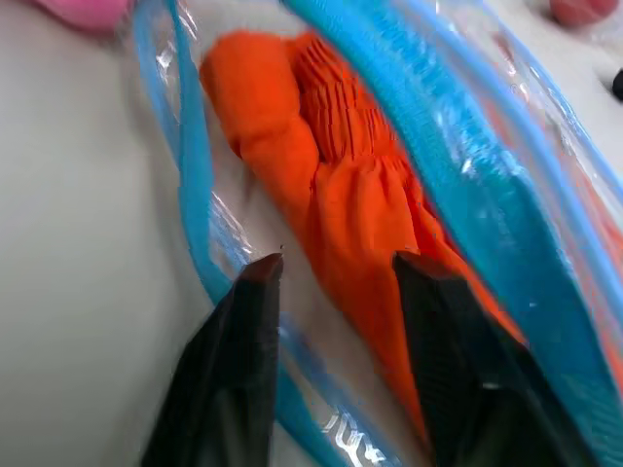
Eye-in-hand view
| the spot at (x=530, y=215) depth from viewpoint | 115 mm |
| the spot at (x=480, y=374) camera depth | 60 mm |
| the cloth at pixel (x=336, y=185) depth estimate | 111 mm |
